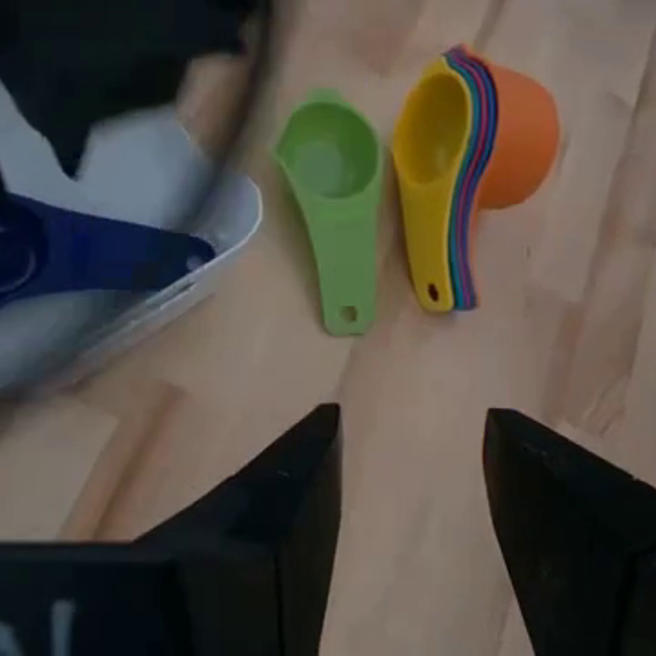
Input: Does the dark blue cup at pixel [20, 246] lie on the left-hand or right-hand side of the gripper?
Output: It's left for the dark blue cup at pixel [20, 246].
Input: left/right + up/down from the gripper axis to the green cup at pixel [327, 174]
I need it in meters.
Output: To center the green cup at pixel [327, 174] on the tool axis, the gripper moves 0.035 m left and 0.025 m up.
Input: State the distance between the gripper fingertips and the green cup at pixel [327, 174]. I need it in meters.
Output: Estimated at 0.258 m.
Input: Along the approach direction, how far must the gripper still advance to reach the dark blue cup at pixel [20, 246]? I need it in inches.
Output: 6.5 in from the fingertips.
